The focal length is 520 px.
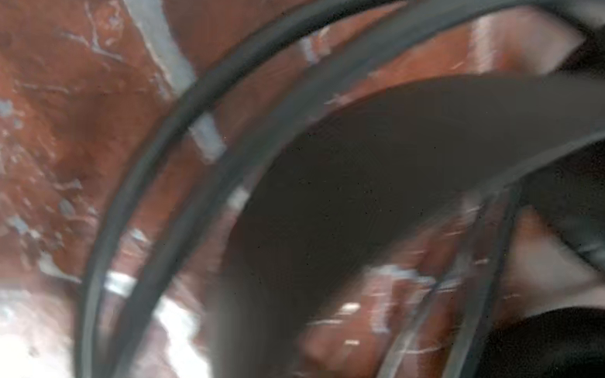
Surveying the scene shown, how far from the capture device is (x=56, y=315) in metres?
0.121

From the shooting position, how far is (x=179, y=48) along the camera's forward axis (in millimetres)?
121

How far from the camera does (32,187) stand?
11.1 centimetres

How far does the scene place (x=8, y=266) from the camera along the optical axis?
0.112m

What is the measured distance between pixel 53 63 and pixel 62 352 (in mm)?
67

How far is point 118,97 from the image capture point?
0.383ft

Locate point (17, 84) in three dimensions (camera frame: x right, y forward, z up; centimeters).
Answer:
(-6.0, 10.5, 2.0)

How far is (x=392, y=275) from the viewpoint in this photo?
0.584 ft

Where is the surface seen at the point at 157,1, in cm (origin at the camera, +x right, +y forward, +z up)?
(-3.3, 11.6, 3.8)

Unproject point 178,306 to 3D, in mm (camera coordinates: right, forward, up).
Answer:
(-35, 139, -31)

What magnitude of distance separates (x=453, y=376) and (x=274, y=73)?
0.465 ft

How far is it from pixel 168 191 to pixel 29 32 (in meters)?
0.046

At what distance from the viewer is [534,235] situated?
0.212 m

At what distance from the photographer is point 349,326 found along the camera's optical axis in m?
0.175

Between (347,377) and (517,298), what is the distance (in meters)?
0.082

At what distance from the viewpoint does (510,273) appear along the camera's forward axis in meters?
0.211
